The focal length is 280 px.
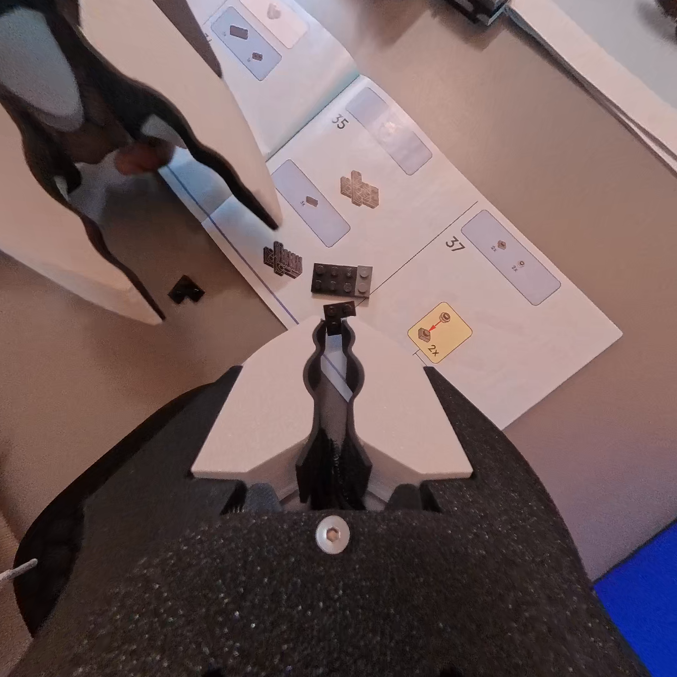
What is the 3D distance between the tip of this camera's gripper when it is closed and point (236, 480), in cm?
9.3

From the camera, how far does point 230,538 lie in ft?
0.162

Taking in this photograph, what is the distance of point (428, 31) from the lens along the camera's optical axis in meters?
0.159

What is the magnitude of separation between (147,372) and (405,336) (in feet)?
0.506

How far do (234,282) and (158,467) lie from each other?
12.2 cm

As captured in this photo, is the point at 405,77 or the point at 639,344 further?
the point at 405,77

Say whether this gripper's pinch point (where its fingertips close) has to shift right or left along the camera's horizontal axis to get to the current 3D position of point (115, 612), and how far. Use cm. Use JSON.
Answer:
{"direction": "left", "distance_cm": 3.0}

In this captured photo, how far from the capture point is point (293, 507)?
13.9cm

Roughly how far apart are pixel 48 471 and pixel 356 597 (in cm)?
23.2

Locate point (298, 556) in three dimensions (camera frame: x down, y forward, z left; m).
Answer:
(0.036, 0.047, 0.007)

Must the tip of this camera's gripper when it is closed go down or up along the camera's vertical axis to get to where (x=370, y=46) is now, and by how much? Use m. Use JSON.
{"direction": "up", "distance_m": 0.160}

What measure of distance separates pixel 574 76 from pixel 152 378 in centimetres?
28.5

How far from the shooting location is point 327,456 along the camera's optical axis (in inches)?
6.01

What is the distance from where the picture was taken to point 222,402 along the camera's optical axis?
8.1cm

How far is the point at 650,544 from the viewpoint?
0.418 ft

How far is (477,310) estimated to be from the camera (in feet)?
0.487

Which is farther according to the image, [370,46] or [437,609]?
[370,46]

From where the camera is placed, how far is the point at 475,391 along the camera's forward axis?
0.146 meters

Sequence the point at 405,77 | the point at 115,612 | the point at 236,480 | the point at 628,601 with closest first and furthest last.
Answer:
the point at 115,612, the point at 236,480, the point at 628,601, the point at 405,77

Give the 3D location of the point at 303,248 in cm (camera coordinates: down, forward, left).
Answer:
(-5.2, 16.2, 2.0)

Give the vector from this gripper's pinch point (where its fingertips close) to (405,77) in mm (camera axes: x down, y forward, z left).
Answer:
(-139, 15, -40)

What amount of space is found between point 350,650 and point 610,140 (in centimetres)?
22.3

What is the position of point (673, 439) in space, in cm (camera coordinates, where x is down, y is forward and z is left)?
(4.7, 13.3, -15.7)

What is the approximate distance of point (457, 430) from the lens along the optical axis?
7.4cm

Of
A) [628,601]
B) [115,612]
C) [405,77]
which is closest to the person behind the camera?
[115,612]

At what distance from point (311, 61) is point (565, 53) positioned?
0.440 feet

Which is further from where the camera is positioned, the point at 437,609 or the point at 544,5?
the point at 544,5
